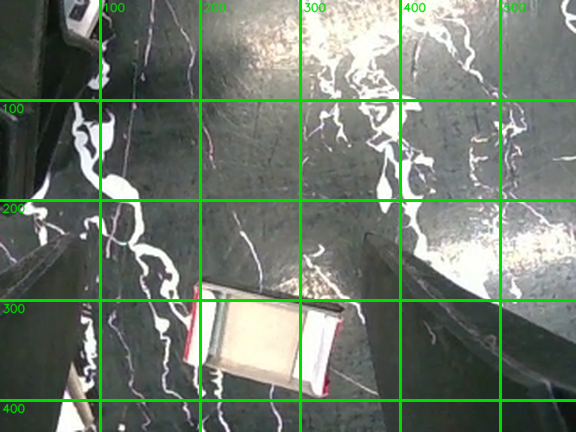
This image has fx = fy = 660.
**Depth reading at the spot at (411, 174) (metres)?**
approximately 0.305 m

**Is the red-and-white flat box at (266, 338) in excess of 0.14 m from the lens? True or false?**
true

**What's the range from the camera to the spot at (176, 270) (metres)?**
approximately 0.324 m

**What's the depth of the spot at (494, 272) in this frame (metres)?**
approximately 0.308 m

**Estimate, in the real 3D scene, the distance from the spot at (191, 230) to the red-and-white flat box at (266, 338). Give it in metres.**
approximately 0.062 m

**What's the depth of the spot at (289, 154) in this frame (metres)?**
approximately 0.309 m

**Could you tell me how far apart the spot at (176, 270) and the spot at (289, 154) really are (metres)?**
approximately 0.080 m

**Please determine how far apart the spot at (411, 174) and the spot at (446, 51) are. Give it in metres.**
approximately 0.057 m

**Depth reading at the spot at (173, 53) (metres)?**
approximately 0.308 m

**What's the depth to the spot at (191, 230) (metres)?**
approximately 0.320 m

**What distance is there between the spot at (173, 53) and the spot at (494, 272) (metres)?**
approximately 0.178 m

